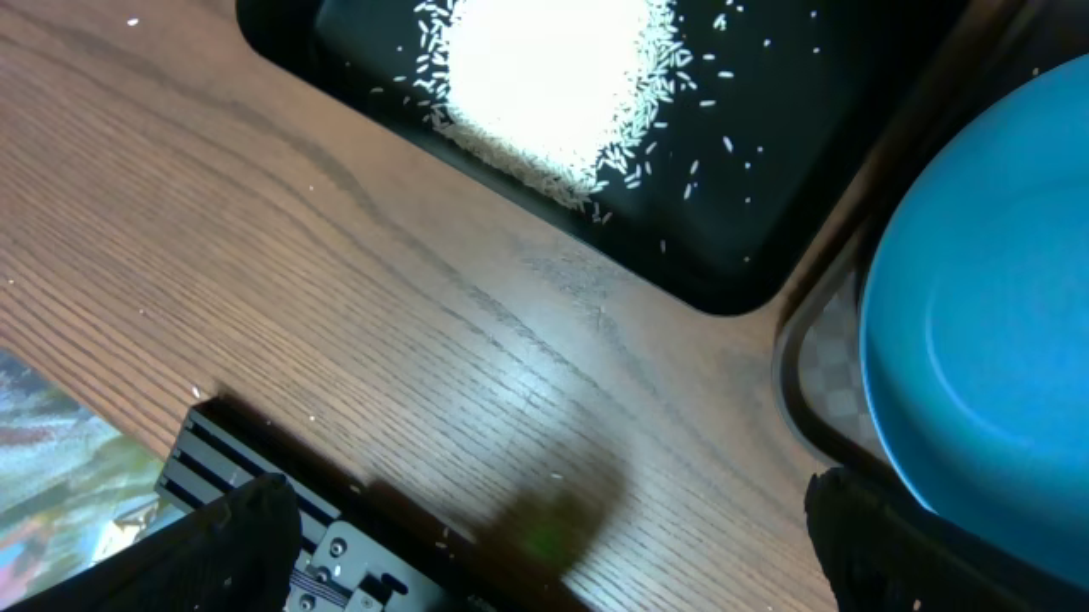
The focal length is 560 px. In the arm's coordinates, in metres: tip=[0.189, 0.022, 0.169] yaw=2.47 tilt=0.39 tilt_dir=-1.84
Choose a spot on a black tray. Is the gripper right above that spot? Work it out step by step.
Black tray: at (807, 102)
Going straight down, the gripper lands at: (606, 340)
Gap right in the image: about 0.086 m
Gap up in the image: about 0.109 m
Image right, in the arm's axes = (cos(yaw), sin(yaw)) = (cos(2.47), sin(2.47)) = (-0.783, 0.622)
Image up, in the arm's axes = (-sin(yaw), cos(yaw)) = (-0.622, -0.783)
Move = gap right * image right + gap up * image up = 0.086 * (-0.783, 0.622) + 0.109 * (-0.622, -0.783) = (-0.135, -0.032) m
Target = tip + move = (0.189, 0.022) + (-0.135, -0.032) = (0.054, -0.010) m
Length of the move = sqrt((-0.135)^2 + (-0.032)^2) = 0.139 m
Lined up (within 0.02 m)? 0.139 >= 0.02, so no
